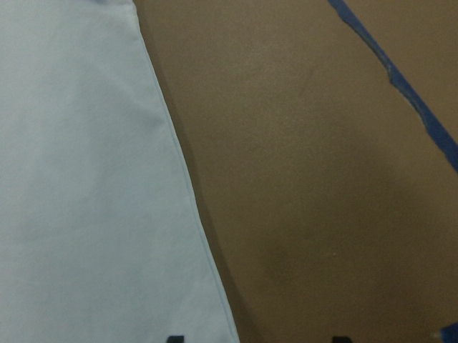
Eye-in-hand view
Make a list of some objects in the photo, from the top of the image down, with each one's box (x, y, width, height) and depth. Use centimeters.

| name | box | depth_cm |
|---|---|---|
| blue tape strip | [328, 0, 130, 172] | 19.7 |
| white cloth | [0, 0, 238, 343] | 21.6 |

